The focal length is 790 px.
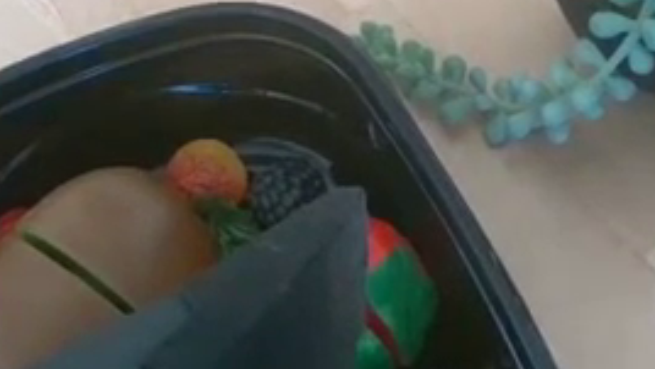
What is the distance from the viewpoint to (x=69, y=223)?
0.692 feet

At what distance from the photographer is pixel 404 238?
0.210m

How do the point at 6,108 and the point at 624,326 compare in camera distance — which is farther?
the point at 6,108

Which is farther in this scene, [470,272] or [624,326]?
[624,326]

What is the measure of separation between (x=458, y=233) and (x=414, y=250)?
0.018 m

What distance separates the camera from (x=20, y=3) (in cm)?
31.3

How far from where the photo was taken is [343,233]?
9.4 cm

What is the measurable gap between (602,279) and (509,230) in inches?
1.22

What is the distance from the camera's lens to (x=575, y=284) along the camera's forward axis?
22.6 centimetres

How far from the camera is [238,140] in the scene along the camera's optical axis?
25.2cm

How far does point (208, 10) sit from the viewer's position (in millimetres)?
236

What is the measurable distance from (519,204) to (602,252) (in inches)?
1.15

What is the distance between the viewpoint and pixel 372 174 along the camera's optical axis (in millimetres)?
224

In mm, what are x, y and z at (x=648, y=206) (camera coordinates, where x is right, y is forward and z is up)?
(98, 231, -7)

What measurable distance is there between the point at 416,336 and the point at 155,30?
0.372 ft

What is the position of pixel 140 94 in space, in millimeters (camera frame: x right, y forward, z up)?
(-53, 246, 27)

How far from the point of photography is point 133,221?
0.212 meters

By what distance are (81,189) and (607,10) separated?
5.70 inches

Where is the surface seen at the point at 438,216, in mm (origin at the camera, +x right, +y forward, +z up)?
(28, 198, -8)

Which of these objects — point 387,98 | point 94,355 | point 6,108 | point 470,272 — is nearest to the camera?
point 94,355

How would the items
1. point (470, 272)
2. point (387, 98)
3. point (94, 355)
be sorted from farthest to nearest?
point (387, 98)
point (470, 272)
point (94, 355)
